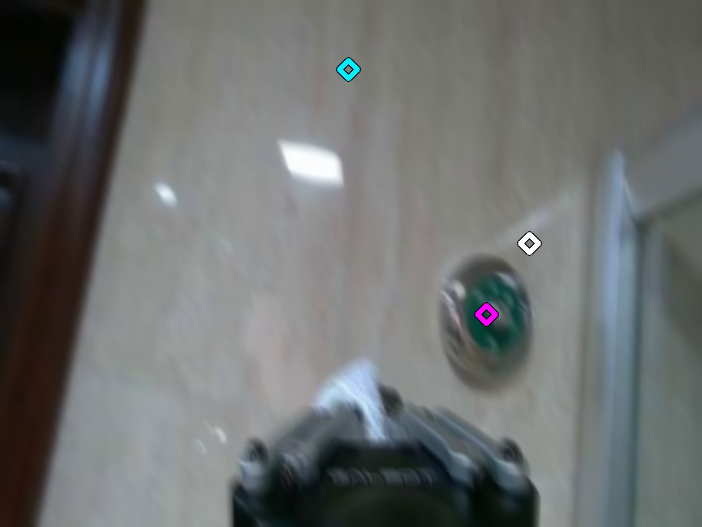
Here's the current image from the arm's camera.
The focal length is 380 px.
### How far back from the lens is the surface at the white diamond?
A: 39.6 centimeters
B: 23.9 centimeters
A

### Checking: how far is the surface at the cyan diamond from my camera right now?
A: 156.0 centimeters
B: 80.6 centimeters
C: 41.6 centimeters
C

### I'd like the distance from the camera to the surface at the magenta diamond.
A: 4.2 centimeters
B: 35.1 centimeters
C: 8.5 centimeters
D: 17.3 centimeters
B

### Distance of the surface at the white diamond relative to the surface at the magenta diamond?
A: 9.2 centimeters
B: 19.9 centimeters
A

